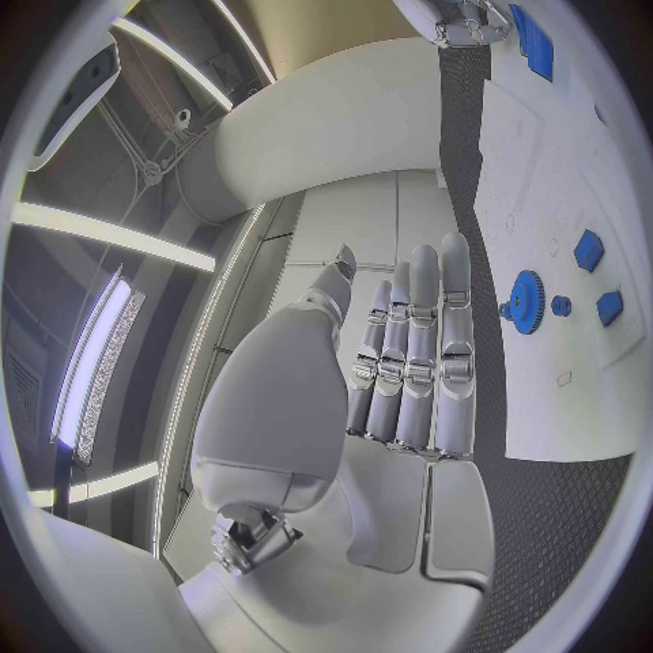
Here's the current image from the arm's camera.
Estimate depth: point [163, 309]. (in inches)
44.8 in.
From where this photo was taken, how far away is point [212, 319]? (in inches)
55.8 in.
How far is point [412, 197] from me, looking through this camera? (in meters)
1.151 m.
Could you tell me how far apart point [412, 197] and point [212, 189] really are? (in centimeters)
168.2 cm.
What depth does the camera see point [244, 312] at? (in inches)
62.2 in.
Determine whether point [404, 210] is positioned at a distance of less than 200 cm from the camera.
Yep.
